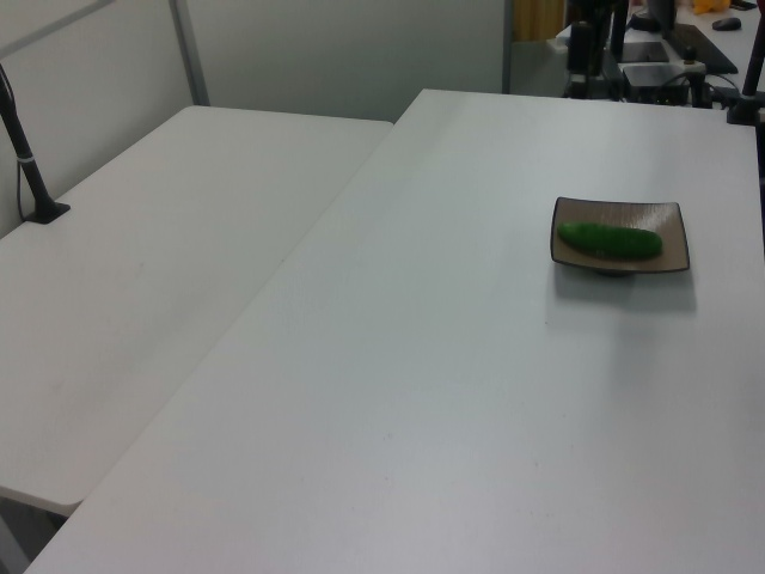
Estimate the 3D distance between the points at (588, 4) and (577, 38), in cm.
4.6
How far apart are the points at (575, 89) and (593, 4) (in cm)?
10.5
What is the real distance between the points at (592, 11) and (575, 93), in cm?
10.3
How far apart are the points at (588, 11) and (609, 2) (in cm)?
2.6
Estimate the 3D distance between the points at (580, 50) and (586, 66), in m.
0.021
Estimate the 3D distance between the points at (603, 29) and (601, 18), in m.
0.029
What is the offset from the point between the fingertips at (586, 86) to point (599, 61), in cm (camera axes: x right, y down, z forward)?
2.3, -4.0, 1.6
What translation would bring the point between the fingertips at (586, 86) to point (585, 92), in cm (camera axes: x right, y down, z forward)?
-1.4, 2.0, -4.5
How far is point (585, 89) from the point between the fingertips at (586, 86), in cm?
5.2
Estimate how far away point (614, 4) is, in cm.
91.1
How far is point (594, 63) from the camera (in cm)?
102.8
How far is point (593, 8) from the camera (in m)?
0.911
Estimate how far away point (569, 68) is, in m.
0.928
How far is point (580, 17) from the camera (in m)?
0.924
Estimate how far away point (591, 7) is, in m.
0.911
